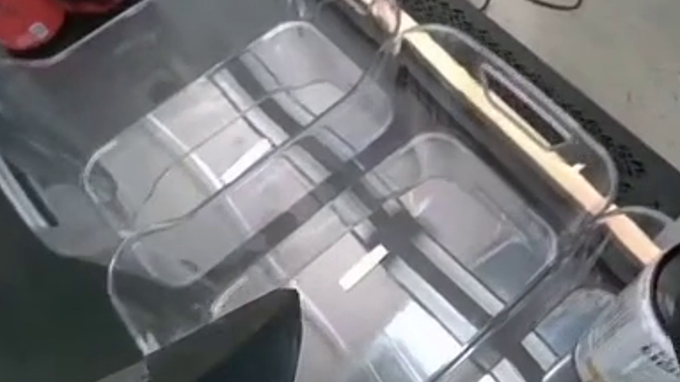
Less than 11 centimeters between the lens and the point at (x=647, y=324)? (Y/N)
N

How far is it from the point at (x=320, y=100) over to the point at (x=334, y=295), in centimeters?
16.9 centimeters

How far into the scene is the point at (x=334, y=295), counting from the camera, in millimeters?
412 millimeters

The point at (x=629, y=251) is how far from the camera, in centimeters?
36.3 centimeters

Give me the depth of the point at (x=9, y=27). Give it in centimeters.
53.8 centimeters

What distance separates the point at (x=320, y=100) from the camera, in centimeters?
49.1 centimeters

